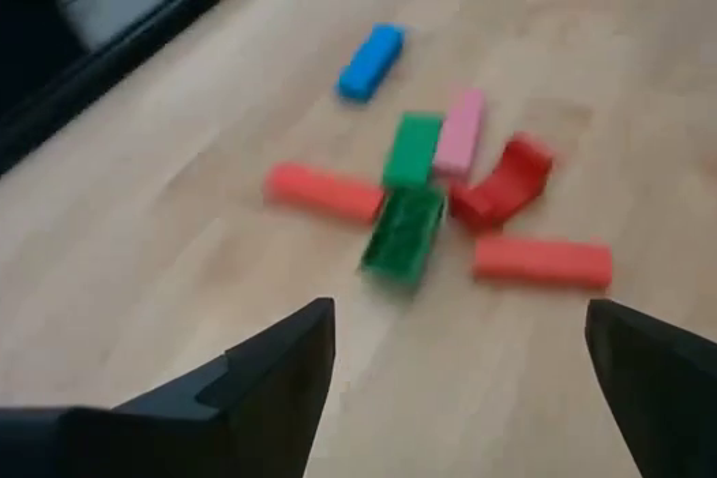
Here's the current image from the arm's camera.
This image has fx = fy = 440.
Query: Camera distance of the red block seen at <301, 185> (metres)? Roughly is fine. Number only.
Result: 0.28
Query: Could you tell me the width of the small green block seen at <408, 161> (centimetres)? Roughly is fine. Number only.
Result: 3
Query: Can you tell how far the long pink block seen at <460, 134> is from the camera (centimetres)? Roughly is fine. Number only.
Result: 30
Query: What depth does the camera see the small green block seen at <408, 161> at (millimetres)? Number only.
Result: 287
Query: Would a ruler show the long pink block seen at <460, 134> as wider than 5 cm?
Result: No.
